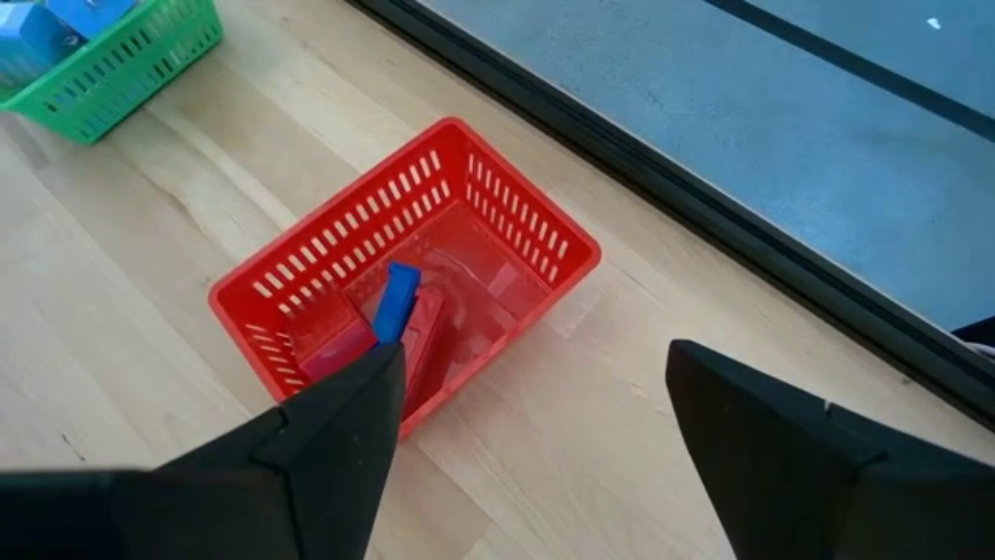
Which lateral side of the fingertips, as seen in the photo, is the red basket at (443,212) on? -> left
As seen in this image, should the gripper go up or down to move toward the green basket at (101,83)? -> up
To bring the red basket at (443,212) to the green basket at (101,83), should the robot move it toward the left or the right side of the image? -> left
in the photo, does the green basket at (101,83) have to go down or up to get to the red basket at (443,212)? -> down
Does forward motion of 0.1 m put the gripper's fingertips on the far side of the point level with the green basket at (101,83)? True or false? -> false
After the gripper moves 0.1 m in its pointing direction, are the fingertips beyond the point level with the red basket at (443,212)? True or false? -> false
